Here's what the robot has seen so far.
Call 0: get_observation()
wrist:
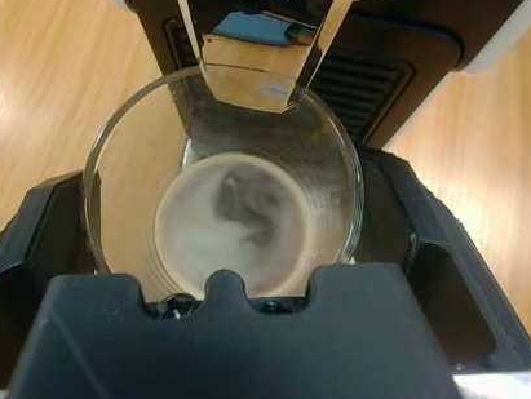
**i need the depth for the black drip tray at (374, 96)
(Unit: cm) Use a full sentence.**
In this image, the depth of the black drip tray at (374, 96) is roughly 11.6 centimetres.

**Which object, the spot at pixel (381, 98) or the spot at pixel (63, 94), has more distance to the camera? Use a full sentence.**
Seen from the camera, of the spot at pixel (381, 98) and the spot at pixel (63, 94) the further one is the spot at pixel (63, 94).

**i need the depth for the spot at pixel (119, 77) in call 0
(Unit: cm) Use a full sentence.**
Looking through the camera, the spot at pixel (119, 77) in call 0 is about 22.6 centimetres away.

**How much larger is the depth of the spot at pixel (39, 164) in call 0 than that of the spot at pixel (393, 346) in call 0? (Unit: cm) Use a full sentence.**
The depth gap between the spot at pixel (393, 346) in call 0 and the farther spot at pixel (39, 164) in call 0 is 15.9 centimetres.

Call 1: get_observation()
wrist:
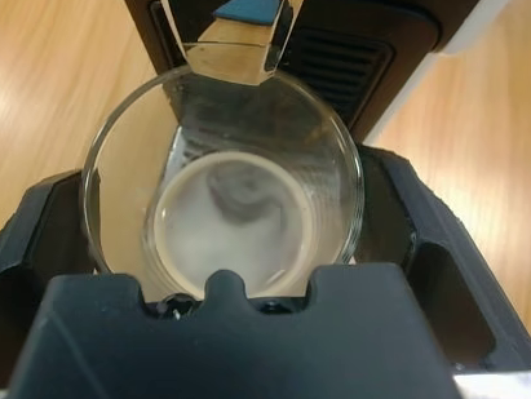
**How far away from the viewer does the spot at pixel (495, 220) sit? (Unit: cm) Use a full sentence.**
The spot at pixel (495, 220) is at a depth of 20.8 centimetres.

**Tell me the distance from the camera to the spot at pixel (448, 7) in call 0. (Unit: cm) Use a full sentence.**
From where the picture was taken, the spot at pixel (448, 7) in call 0 is about 8.3 centimetres away.

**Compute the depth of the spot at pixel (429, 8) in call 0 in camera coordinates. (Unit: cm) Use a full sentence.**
The distance from the camera to the spot at pixel (429, 8) in call 0 is 8.4 centimetres.

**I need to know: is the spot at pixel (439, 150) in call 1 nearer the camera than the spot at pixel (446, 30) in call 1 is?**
no

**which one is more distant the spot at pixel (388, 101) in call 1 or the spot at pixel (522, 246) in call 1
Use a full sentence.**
Of the spot at pixel (388, 101) in call 1 and the spot at pixel (522, 246) in call 1, the more remote from the camera is the spot at pixel (522, 246) in call 1.

